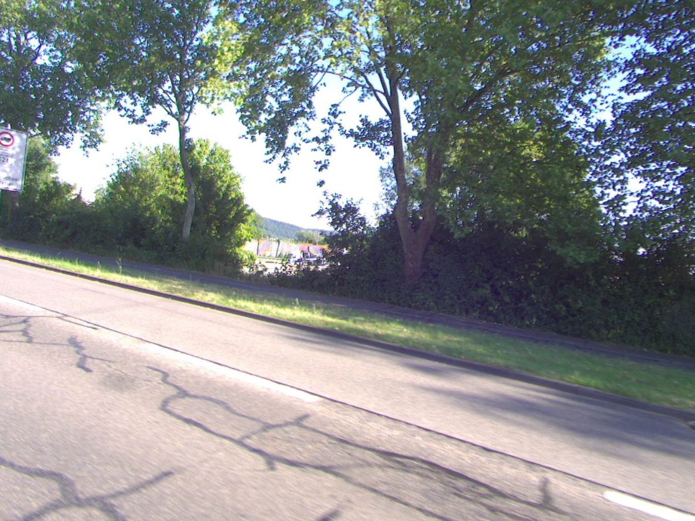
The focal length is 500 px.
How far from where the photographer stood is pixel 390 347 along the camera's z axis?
9185mm

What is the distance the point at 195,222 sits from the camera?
25.6 metres

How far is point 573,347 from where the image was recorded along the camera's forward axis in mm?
12984

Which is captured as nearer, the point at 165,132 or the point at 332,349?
the point at 332,349

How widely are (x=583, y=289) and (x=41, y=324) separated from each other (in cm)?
1417

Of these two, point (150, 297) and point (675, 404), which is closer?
point (675, 404)

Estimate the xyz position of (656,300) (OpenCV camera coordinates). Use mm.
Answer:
(9242, 1161, 14207)

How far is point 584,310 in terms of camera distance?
14838 millimetres

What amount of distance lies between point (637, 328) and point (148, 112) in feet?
74.3

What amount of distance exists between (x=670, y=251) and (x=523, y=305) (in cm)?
474

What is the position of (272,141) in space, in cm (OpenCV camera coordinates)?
(-226, -352, 1574)

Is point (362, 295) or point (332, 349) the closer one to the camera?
point (332, 349)

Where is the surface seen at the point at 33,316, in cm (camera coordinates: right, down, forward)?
(-502, 87, 857)

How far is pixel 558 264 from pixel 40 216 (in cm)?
2661

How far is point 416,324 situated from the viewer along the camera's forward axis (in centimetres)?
1267

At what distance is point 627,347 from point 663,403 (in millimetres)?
7997

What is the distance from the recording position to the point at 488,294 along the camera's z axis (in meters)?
16.3

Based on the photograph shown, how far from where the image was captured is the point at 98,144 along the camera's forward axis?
35.0 metres

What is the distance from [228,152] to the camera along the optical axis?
172 ft

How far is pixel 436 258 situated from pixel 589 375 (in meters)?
9.82

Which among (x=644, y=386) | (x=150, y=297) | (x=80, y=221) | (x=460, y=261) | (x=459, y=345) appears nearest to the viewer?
(x=644, y=386)

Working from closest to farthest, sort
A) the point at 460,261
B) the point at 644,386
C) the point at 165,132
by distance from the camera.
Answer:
the point at 644,386 → the point at 460,261 → the point at 165,132

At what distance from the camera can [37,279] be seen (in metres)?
14.0
